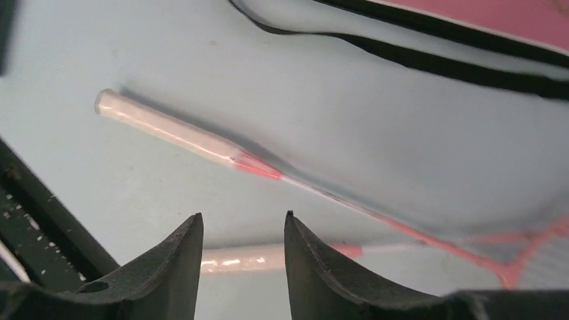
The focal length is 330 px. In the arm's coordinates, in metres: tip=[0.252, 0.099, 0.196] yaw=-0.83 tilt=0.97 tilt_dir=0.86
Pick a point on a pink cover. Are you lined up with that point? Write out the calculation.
Pink cover: at (531, 21)
Spot straight below the gripper: (276, 212)
Offset right in the picture: about 0.225 m
Offset up in the picture: about 0.168 m
Picture right, in the arm's axes = (cos(yaw), sin(yaw)) = (cos(-0.83), sin(-0.83)) = (0.675, -0.738)
Picture up, in the arm's axes = (-sin(yaw), cos(yaw)) = (0.738, 0.675)
Move = offset right * picture right + offset up * picture up = 0.225 * (0.675, -0.738) + 0.168 * (0.738, 0.675) = (0.276, -0.053) m
Target = tip + move = (0.252, 0.099) + (0.276, -0.053) = (0.528, 0.046) m
Distance to move = sqrt(0.276^2 + (-0.053)^2) = 0.281 m
Lined up (within 0.02 m)? 0.281 >= 0.02, so no
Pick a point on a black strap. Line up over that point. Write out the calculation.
Black strap: at (538, 84)
Spot straight below the gripper: (276, 212)
Offset right in the picture: about 0.237 m
Offset up in the picture: about 0.115 m
Picture right, in the arm's axes = (cos(yaw), sin(yaw)) = (cos(-0.83), sin(-0.83)) = (0.675, -0.738)
Picture up, in the arm's axes = (-sin(yaw), cos(yaw)) = (0.738, 0.675)
Move = offset right * picture right + offset up * picture up = 0.237 * (0.675, -0.738) + 0.115 * (0.738, 0.675) = (0.245, -0.097) m
Target = tip + move = (0.252, 0.099) + (0.245, -0.097) = (0.497, 0.002) m
Distance to move = sqrt(0.245^2 + (-0.097)^2) = 0.264 m
Already lined up (within 0.02 m)? 0.264 >= 0.02, so no
